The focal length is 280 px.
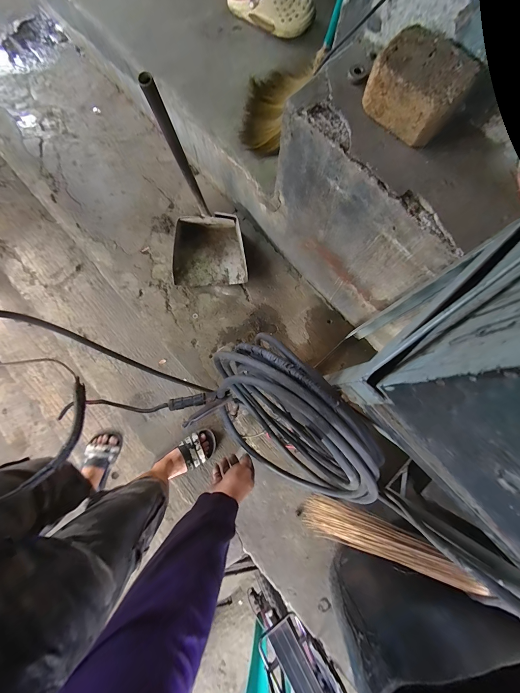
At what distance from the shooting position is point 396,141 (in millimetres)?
511

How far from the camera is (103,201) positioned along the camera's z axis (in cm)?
105.1

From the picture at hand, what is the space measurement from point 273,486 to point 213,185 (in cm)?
109.9

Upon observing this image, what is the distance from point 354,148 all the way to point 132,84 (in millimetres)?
1028

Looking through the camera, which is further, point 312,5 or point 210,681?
point 210,681

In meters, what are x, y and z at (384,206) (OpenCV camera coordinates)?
(0.236, -0.266, 0.529)

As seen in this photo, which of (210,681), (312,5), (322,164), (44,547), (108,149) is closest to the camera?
(44,547)

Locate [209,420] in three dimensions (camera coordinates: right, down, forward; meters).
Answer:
(-0.203, 0.298, 1.120)

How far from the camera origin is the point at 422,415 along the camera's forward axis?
0.857 ft

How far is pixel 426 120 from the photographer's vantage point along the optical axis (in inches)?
17.88

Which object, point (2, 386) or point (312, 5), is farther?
point (2, 386)

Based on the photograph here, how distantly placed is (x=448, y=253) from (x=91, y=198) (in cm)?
118.3

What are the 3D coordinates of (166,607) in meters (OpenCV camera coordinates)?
(-0.096, 0.268, 0.285)

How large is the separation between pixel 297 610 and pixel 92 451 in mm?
865

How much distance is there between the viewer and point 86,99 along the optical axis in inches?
44.00

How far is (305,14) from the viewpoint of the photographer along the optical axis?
860mm

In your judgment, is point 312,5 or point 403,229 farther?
point 312,5

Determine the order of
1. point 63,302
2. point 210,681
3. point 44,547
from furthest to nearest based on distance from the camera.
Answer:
1. point 210,681
2. point 63,302
3. point 44,547

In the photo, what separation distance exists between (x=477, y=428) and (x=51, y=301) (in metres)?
1.468

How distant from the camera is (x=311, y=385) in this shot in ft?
1.211

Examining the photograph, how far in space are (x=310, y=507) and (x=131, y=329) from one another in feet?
3.102

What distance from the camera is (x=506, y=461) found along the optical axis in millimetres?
205

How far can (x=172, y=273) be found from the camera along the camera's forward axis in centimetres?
99.2
